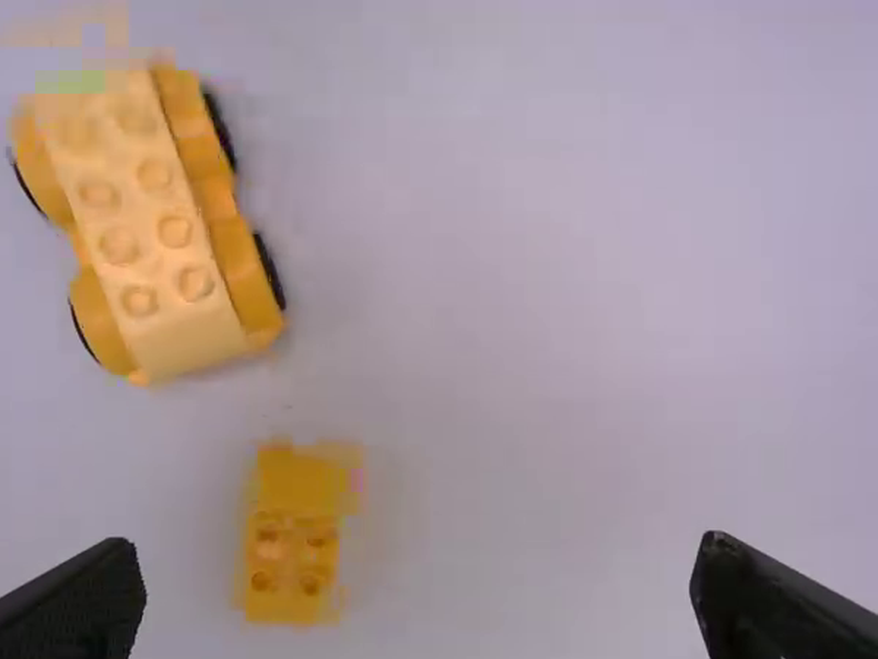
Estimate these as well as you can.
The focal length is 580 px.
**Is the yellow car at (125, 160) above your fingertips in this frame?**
yes

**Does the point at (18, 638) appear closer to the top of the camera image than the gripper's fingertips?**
no

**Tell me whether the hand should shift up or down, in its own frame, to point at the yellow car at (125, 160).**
up

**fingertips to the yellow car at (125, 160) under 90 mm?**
no

